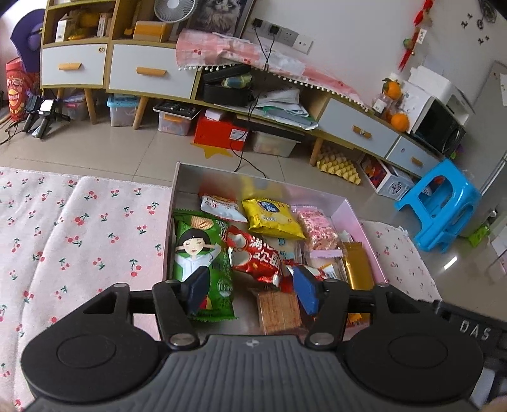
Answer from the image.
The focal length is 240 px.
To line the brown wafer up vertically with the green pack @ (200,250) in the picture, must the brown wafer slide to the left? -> yes
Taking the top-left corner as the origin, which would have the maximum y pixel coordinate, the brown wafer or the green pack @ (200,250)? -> the brown wafer
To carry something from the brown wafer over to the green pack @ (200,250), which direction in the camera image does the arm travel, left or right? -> left
